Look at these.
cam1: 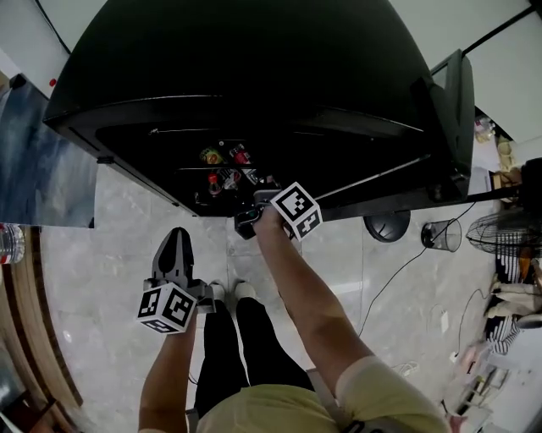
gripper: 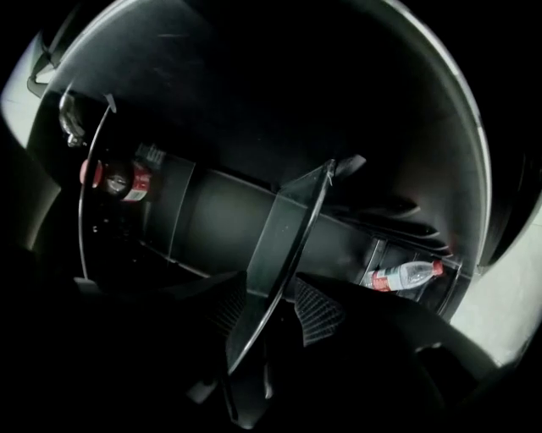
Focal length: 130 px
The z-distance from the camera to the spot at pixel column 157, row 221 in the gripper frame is 29.1 centimetres.
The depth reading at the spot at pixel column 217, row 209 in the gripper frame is 30.3 centimetres.
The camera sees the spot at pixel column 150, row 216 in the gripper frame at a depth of 28.8 centimetres.
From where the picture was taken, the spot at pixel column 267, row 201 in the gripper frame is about 30.9 centimetres away.
